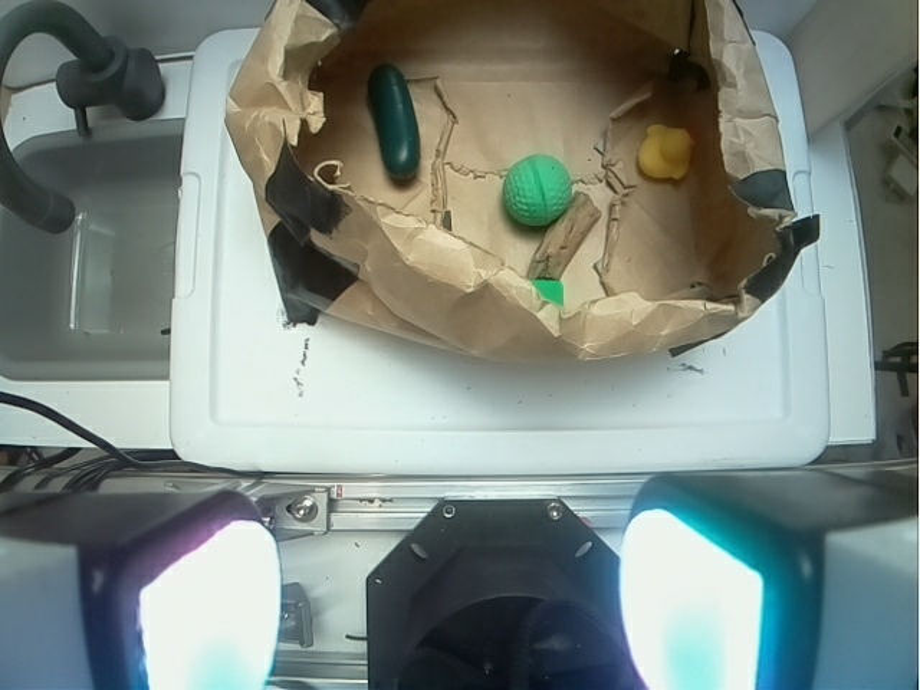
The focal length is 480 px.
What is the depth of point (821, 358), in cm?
28.3
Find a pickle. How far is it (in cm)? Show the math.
Position in the image: (394, 121)
Edges: (381, 65), (409, 181)
Span in the image = sqrt((409 - 381)**2 + (181 - 65)**2) = 119 px
Actual span ~ 7.5 cm
Depth = focal length * actual span / span in the image = 480 * 7.5 / 119 = 30.3 cm
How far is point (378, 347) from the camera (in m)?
0.288
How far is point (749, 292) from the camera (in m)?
0.170
